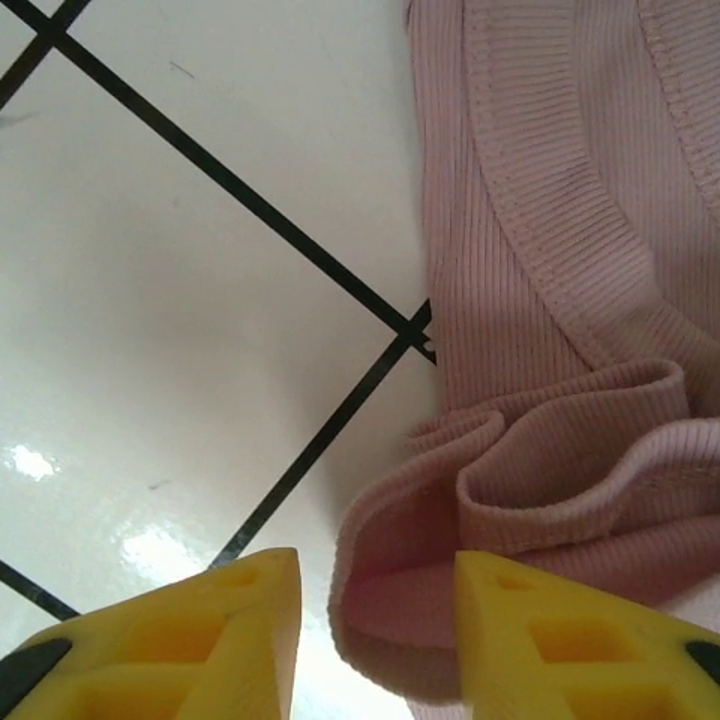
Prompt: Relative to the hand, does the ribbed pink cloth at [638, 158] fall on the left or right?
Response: Right.

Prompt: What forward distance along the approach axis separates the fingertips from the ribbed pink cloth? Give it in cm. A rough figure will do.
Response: 8 centimetres.

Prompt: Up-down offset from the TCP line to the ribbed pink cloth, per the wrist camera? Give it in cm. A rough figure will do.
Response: 5 centimetres up.

